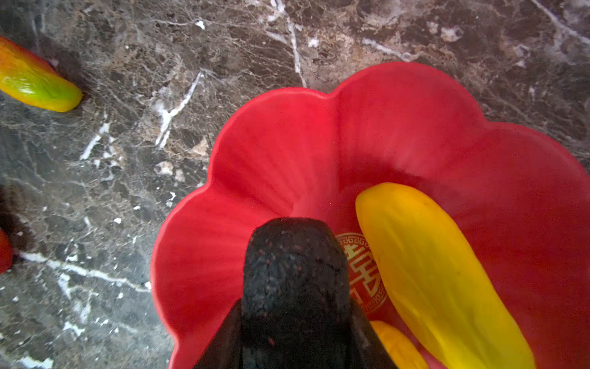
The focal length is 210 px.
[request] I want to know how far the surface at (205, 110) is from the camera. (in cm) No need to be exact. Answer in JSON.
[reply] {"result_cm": 18}
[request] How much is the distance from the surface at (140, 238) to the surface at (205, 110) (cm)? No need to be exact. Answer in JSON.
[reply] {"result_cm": 12}
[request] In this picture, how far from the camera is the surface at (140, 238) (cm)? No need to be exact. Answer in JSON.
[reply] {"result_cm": 18}
